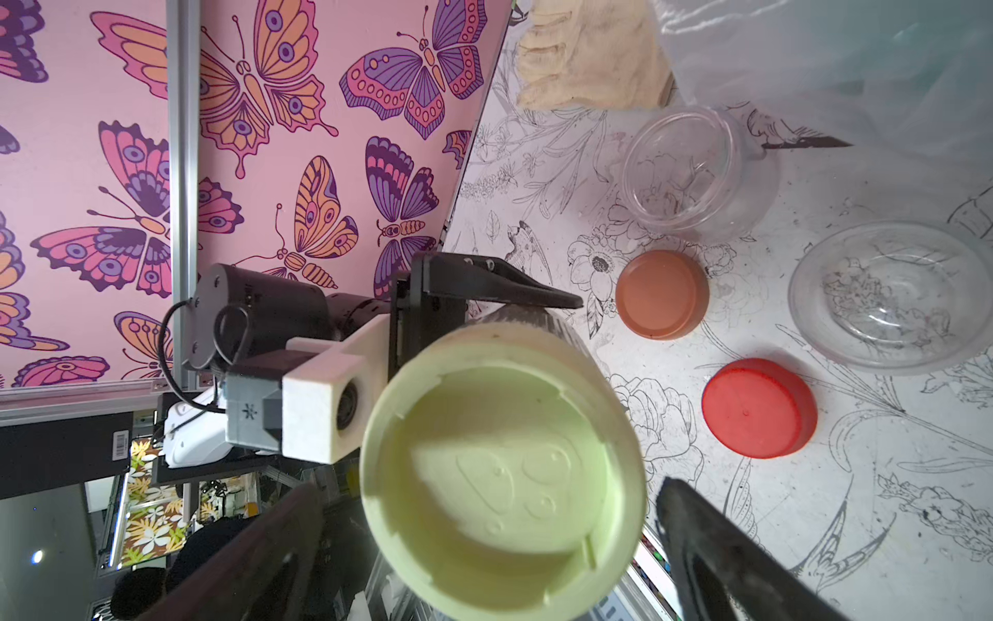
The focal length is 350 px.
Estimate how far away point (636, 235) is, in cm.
37.4
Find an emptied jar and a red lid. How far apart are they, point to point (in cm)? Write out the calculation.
Emptied jar: at (698, 175), depth: about 23.9 cm
Red lid: at (760, 408), depth: about 26.4 cm
Offset in the image plane: about 16.8 cm
Depth offset = 26.4 - 23.9 = 2.5 cm
Total distance = sqrt(offset in the image plane^2 + depth offset^2) = sqrt(16.8^2 + 2.5^2) = 17.0 cm
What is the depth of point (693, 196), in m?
0.240
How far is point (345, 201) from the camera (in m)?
0.623
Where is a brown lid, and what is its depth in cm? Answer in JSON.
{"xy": [663, 292], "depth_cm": 33.2}
